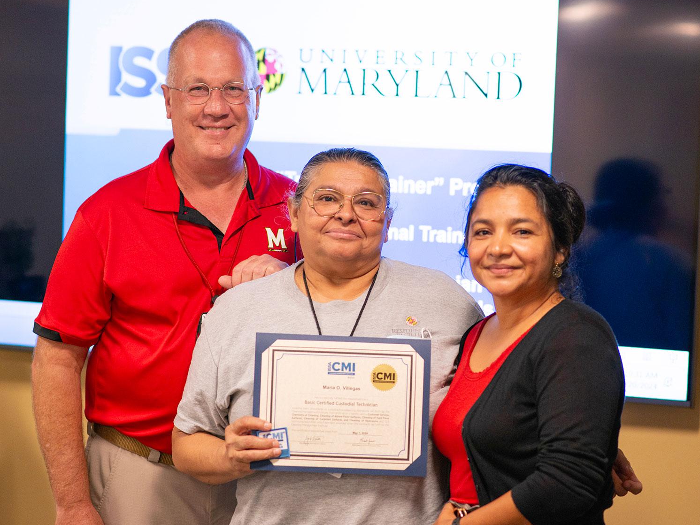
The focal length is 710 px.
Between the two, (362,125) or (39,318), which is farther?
(362,125)

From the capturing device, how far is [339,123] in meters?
2.79

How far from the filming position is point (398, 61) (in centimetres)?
272

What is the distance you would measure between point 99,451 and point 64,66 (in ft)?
5.53

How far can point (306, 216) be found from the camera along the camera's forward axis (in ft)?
5.40

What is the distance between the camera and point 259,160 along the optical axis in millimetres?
2842

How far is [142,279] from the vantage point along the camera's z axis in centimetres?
190

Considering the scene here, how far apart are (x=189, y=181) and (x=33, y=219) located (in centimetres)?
134

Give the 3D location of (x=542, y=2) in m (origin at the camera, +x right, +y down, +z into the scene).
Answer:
(0.71, -0.96, 2.61)

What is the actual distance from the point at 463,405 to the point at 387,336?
224mm

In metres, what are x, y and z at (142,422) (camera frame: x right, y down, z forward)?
(-0.57, 0.44, 1.98)

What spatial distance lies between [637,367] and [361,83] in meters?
1.48

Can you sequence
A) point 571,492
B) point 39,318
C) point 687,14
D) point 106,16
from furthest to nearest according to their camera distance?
1. point 106,16
2. point 687,14
3. point 39,318
4. point 571,492

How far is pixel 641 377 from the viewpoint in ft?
8.41

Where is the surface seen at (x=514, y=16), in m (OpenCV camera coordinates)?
(0.61, -0.92, 2.63)

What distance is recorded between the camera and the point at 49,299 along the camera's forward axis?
1937mm

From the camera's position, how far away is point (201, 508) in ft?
6.68

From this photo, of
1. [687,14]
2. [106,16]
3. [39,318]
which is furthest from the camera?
[106,16]

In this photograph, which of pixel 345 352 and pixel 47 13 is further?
pixel 47 13

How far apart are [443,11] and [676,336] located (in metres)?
1.47

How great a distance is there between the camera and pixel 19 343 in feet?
9.98

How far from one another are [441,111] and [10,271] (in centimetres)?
191

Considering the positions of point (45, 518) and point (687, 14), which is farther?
point (45, 518)
